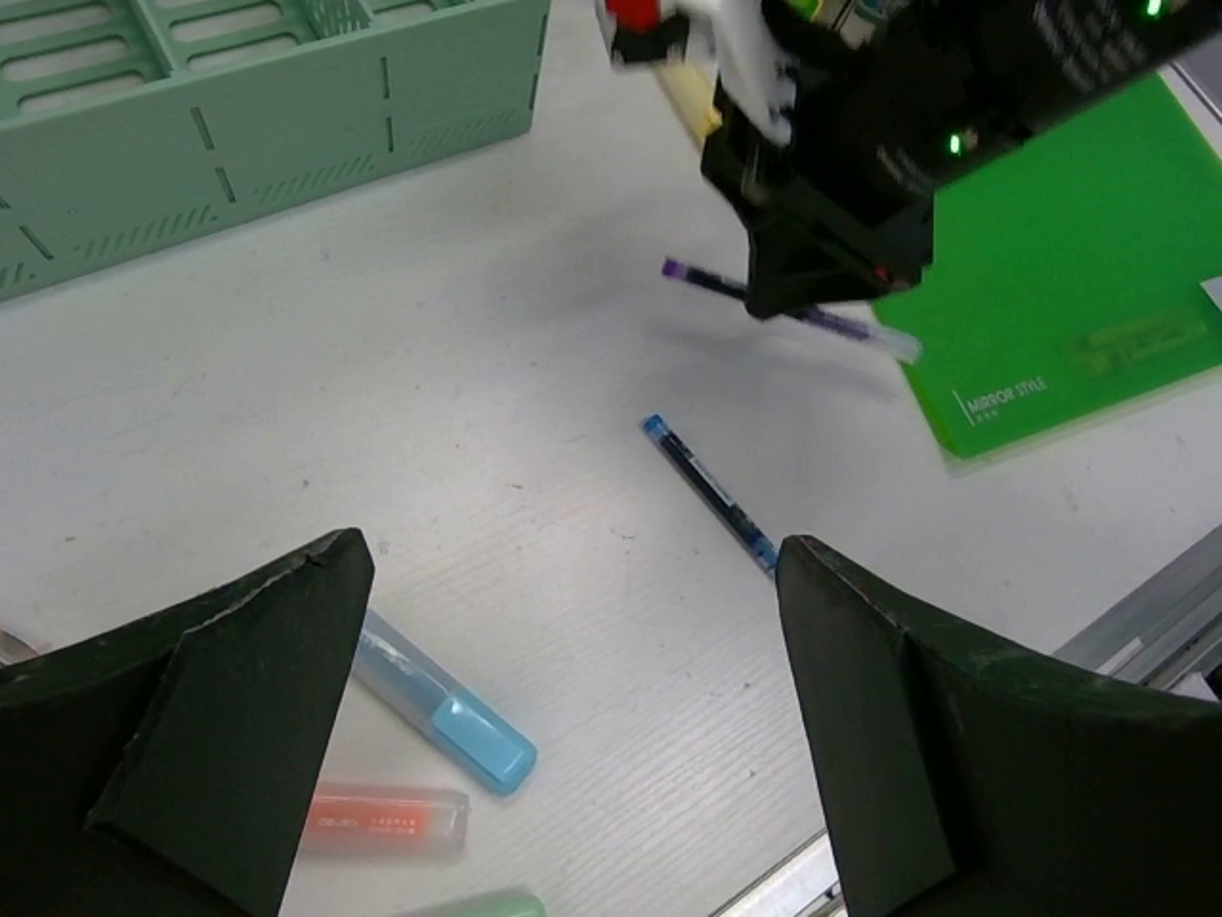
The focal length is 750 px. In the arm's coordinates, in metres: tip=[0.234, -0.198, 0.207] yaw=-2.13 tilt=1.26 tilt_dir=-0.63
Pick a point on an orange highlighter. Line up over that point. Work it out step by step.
Orange highlighter: pixel (384, 820)
Spot straight below the gripper: (490, 661)
Offset right in the picture ≈ -0.038 m
Offset up in the picture ≈ -0.062 m
Picture right, in the arm's axes = (cos(yaw), sin(yaw)) = (cos(-2.13), sin(-2.13)) = (-0.531, -0.848)
Picture up, in the arm's axes = (-sin(yaw), cos(yaw)) = (0.848, -0.531)
Move = offset right * picture right + offset up * picture up = -0.038 * (-0.531, -0.848) + (-0.062) * (0.848, -0.531) = (-0.032, 0.065) m
New position = tip + move = (0.234, -0.198) + (-0.032, 0.065) = (0.202, -0.133) m
Distance to move = sqrt((-0.032)^2 + 0.065^2) = 0.072 m
Lined up to begin with (within 0.02 m)? 0.072 >= 0.02, so no
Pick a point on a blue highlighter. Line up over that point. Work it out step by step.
Blue highlighter: pixel (449, 713)
Spot straight below the gripper: (490, 661)
Offset right in the picture ≈ -0.017 m
Offset up in the picture ≈ -0.022 m
Picture right, in the arm's axes = (cos(yaw), sin(yaw)) = (cos(-2.13), sin(-2.13)) = (-0.531, -0.848)
Picture up, in the arm's axes = (-sin(yaw), cos(yaw)) = (0.848, -0.531)
Move = offset right * picture right + offset up * picture up = -0.017 * (-0.531, -0.848) + (-0.022) * (0.848, -0.531) = (-0.010, 0.026) m
New position = tip + move = (0.234, -0.198) + (-0.010, 0.026) = (0.224, -0.172) m
Distance to move = sqrt((-0.010)^2 + 0.026^2) = 0.028 m
Lined up to begin with (within 0.02 m)? 0.028 >= 0.02, so no
